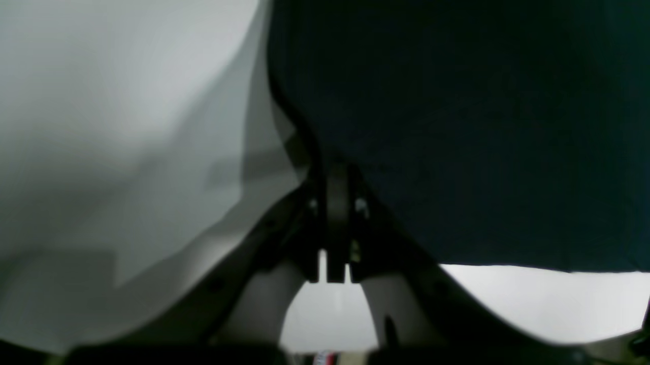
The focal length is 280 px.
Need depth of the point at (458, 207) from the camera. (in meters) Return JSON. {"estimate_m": 0.155}
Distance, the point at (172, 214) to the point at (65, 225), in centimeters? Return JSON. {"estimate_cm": 4.2}
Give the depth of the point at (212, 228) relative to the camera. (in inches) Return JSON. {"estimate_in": 5.1}
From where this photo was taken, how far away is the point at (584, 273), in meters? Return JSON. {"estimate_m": 0.180}
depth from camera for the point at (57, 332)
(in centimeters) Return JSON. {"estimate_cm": 11.5}
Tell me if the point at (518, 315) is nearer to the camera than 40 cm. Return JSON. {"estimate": true}
